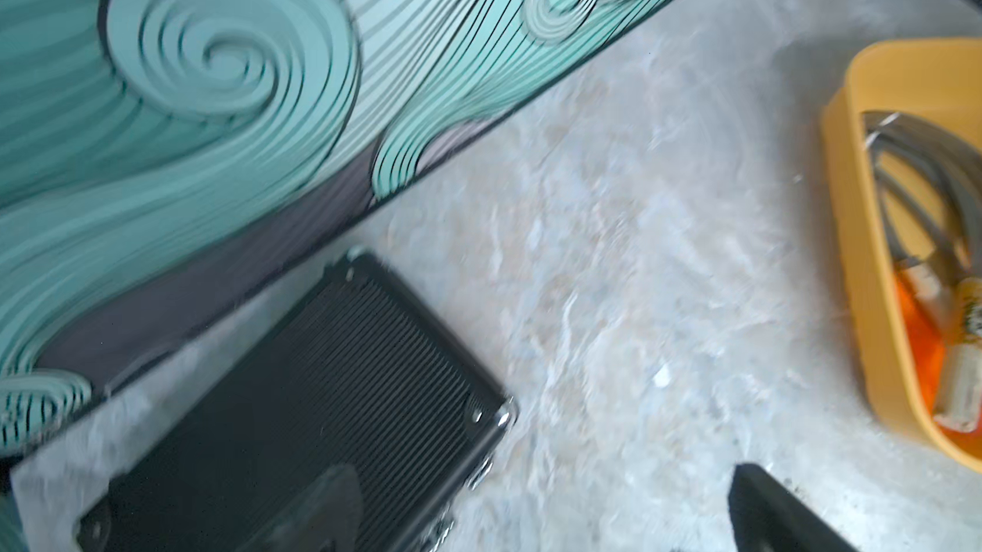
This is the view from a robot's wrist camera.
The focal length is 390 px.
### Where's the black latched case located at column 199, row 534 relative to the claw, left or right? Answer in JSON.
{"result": "left"}

